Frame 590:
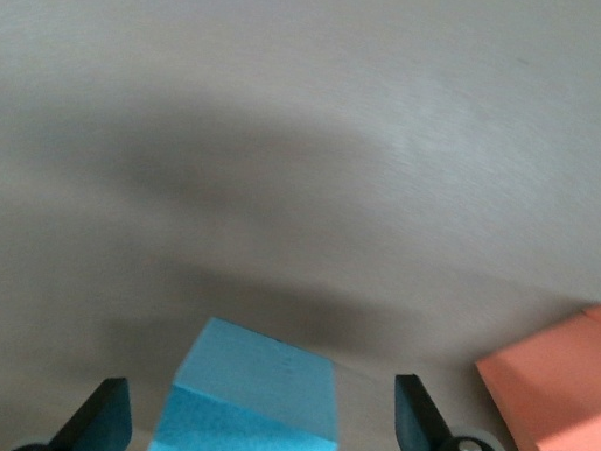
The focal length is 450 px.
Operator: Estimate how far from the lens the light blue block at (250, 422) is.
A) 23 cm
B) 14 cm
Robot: B
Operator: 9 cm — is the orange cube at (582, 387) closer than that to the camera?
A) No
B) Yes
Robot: A
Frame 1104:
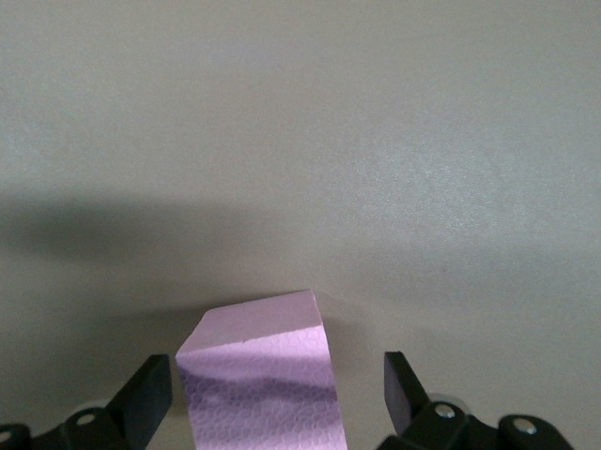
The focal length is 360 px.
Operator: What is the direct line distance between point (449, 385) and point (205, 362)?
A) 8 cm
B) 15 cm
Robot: B
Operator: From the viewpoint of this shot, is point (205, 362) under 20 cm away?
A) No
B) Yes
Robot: B
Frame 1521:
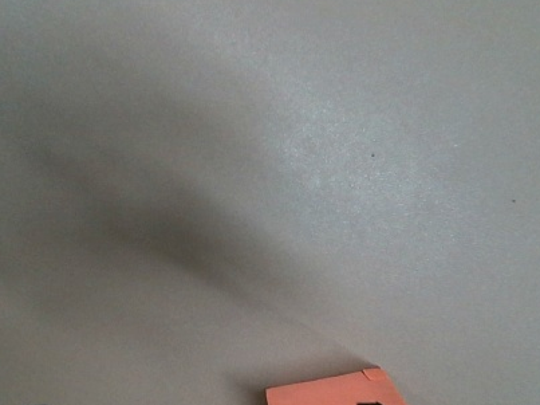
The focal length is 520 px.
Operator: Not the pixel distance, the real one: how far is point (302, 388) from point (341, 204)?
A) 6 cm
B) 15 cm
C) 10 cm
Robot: C
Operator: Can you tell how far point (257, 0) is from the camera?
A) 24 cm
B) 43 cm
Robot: A
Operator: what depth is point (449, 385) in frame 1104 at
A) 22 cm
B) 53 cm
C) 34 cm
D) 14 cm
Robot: A
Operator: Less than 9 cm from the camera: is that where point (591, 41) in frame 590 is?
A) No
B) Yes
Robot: A
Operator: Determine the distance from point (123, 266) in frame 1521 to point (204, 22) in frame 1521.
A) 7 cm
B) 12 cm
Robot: B
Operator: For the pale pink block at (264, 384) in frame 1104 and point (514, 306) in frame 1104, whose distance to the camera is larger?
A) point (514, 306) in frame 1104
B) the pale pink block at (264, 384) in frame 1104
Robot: A
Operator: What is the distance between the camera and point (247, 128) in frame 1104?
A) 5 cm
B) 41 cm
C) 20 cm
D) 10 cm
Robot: C
